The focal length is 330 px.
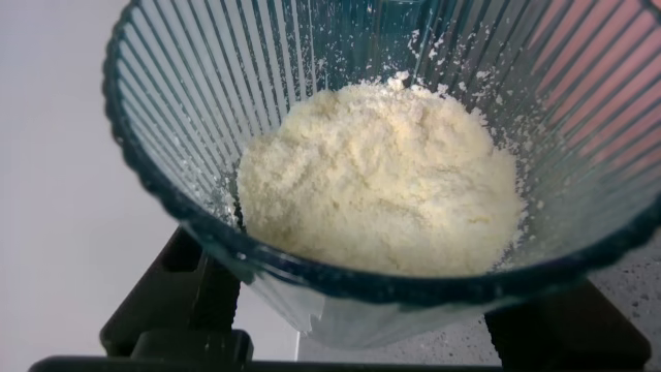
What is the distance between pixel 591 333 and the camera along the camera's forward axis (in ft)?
0.222

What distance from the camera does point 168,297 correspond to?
73 millimetres

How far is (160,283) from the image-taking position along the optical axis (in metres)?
0.075

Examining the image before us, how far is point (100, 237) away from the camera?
1.204 ft

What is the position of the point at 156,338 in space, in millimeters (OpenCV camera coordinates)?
(-32, 29, 62)

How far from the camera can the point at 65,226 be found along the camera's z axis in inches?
14.22

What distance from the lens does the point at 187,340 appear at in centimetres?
6.2

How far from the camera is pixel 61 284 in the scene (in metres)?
0.364

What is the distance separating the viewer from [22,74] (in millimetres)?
355

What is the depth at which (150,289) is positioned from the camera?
7.4 centimetres

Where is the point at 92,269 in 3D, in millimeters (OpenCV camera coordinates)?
(-258, 94, 367)

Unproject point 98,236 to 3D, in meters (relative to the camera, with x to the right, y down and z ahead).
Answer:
(-0.250, 0.057, 0.367)
